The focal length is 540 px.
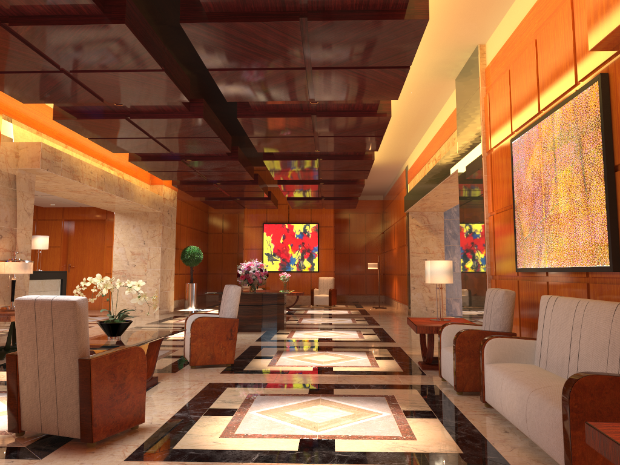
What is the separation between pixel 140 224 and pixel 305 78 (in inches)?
386

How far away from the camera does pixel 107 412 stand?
11.5 feet

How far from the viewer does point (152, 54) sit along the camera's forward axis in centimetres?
541

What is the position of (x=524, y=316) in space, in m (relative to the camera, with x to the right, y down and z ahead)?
(2.27, 1.12, 5.68)

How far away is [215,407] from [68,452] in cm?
136

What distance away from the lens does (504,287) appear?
6311 millimetres

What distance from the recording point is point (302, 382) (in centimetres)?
548

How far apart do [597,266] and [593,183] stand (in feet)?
2.07

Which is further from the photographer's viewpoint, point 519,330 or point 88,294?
point 88,294

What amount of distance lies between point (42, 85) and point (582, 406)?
20.4 feet

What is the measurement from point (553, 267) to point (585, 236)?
0.67 m

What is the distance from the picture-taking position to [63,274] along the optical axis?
12920 mm

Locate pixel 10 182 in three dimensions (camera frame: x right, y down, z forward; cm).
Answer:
(-460, -44, 824)

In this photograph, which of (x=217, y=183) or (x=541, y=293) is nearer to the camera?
(x=541, y=293)

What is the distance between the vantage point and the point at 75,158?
9.58 meters

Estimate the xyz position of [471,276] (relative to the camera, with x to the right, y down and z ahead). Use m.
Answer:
(2.28, 0.92, 7.57)

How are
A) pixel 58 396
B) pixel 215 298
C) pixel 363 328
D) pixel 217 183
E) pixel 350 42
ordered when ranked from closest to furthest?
pixel 58 396 → pixel 350 42 → pixel 363 328 → pixel 217 183 → pixel 215 298

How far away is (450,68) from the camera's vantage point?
809 centimetres

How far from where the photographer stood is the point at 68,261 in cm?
1617

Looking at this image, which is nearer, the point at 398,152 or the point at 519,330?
the point at 519,330

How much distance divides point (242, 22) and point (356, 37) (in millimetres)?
1057

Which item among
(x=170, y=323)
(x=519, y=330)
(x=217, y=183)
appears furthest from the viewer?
(x=217, y=183)

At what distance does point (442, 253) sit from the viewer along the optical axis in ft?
46.3
